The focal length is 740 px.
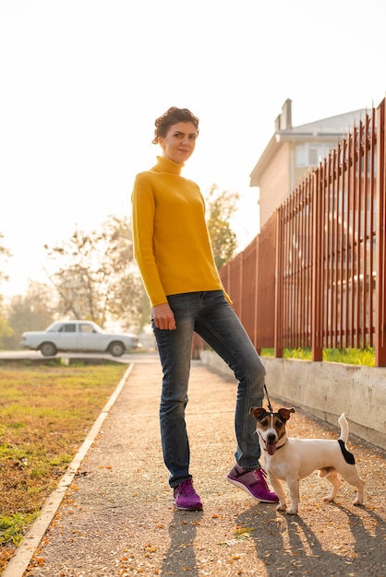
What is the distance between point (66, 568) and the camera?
3320 mm

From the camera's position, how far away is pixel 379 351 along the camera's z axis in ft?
19.1

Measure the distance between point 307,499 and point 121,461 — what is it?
202 centimetres

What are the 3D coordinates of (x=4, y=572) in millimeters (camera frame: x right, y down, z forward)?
(-835, 1259, 3256)

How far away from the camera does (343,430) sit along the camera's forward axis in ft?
13.6

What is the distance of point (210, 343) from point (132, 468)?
1636 millimetres

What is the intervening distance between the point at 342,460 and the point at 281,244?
21.1 ft

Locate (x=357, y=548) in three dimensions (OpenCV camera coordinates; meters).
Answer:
(0.75, 1.19, 3.36)

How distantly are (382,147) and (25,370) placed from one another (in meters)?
16.9

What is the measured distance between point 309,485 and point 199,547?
1.47m

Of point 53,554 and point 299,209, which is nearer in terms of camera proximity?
point 53,554

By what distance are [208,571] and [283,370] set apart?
6.30 meters

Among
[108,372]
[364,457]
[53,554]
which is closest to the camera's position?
[53,554]

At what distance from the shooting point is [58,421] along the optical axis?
8586 millimetres

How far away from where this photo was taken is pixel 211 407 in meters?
9.45

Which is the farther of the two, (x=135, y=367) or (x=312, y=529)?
(x=135, y=367)

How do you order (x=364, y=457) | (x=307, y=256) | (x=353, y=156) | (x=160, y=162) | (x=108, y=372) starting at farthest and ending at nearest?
(x=108, y=372) → (x=307, y=256) → (x=353, y=156) → (x=364, y=457) → (x=160, y=162)

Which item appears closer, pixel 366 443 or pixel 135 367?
pixel 366 443

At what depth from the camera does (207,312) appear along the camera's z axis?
434 centimetres

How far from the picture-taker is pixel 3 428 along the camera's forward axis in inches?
311

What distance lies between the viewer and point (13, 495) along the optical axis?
16.0ft

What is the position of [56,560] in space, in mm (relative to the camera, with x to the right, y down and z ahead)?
(-634, 1271, 3432)

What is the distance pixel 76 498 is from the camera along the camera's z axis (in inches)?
186
